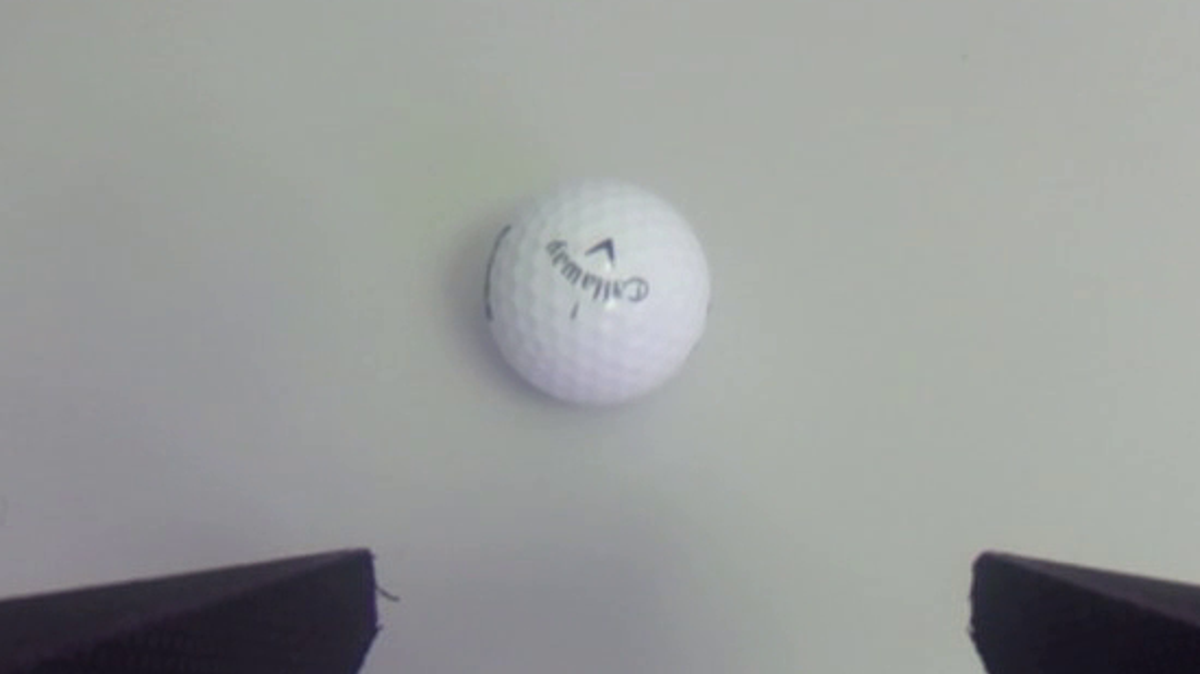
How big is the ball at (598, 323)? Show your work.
Physical span ≈ 4.1 cm
Endpoints: (598, 179), (598, 406)
Span in the image = 406 - 179 = 227 px
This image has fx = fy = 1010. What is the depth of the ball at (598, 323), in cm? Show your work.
Depth = focal length × physical span / span in the image = 1010 × 4.1 / 227 = 18.2 cm
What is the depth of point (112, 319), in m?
0.210
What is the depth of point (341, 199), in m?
0.229
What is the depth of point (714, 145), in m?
0.241
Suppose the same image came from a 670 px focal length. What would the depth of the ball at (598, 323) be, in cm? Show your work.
Depth = focal length × physical span / span in the image = 670 × 4.1 / 227 = 12.1 cm
